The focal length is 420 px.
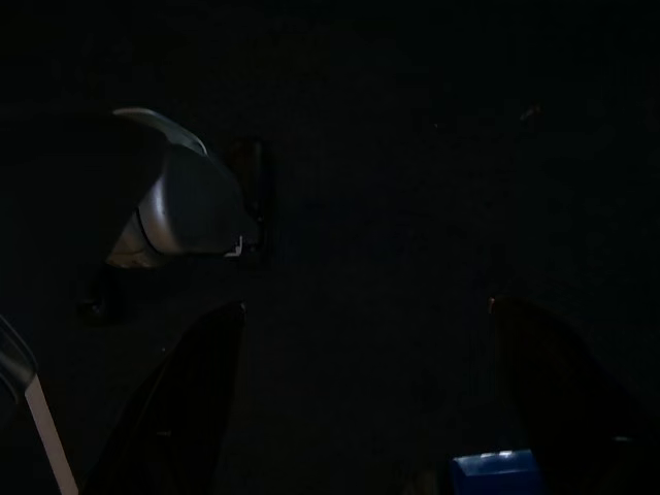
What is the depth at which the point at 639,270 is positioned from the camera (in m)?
0.571

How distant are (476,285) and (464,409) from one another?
0.616 feet

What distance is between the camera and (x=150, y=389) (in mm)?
71

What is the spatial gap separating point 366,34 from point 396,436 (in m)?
0.584

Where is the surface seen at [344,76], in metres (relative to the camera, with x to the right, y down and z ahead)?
(0.020, -0.231, 0.581)

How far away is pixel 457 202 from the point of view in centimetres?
58.2

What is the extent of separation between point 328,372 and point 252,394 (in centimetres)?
12.2

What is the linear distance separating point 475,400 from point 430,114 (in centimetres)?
41.5

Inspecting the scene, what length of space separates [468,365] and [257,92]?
49.6cm

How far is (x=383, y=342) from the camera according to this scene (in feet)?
2.007

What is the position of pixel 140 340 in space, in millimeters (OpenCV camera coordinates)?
(-289, 150, 635)

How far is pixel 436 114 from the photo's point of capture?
576 mm

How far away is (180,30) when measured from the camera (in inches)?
23.52

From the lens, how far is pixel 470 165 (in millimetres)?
577

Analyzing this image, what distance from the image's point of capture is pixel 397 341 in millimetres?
610

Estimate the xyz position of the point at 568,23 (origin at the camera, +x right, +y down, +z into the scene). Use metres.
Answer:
(0.319, -0.294, 0.558)

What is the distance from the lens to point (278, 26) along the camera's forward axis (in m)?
0.584

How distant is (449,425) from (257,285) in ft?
1.157
